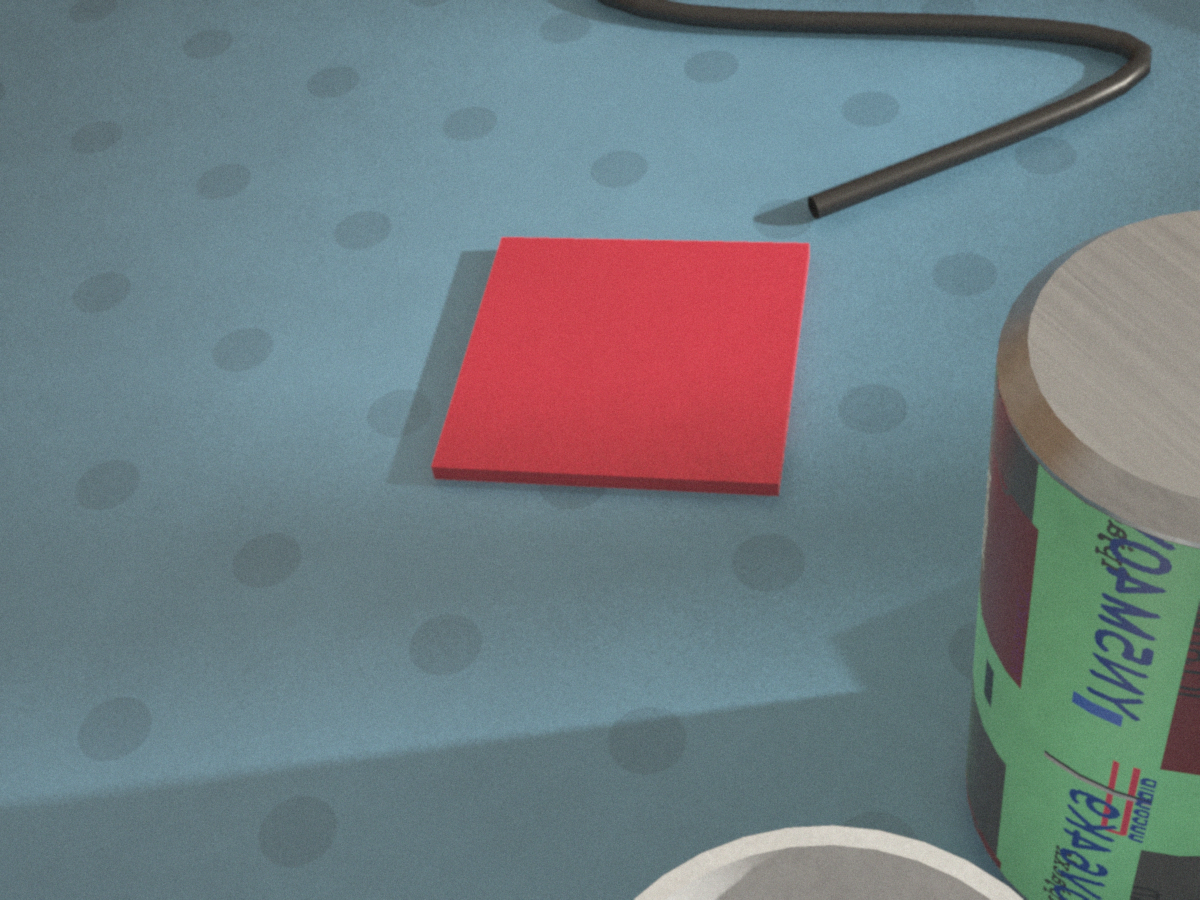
point x=1108, y=727 depth from viewpoint: 25.5 cm
dist point x=1108, y=727 to point x=813, y=24: 29.5 cm
the tile at x=630, y=366 z distance from camera: 41.2 cm
point x=892, y=278 camera depth: 42.8 cm
farther from viewpoint point x=1057, y=490 vs point x=719, y=177: Point x=719, y=177
camera-nearest of point x=606, y=361 and point x=813, y=24: Point x=606, y=361
